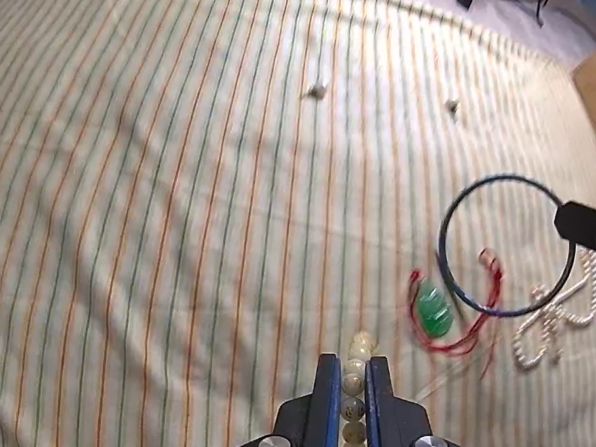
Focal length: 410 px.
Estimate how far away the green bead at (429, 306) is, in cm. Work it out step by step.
Real size ≈ 2.6 cm
Edges: (419, 289), (445, 333)
Size in the image = √((445 − 419)² + (333 − 289)²) = 51 px
Distance = focal length × real size ÷ size in the image = 410 × 2.6 ÷ 51 = 20.9 cm
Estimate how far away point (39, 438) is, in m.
0.12
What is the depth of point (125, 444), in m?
0.13
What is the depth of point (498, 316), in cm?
21.4
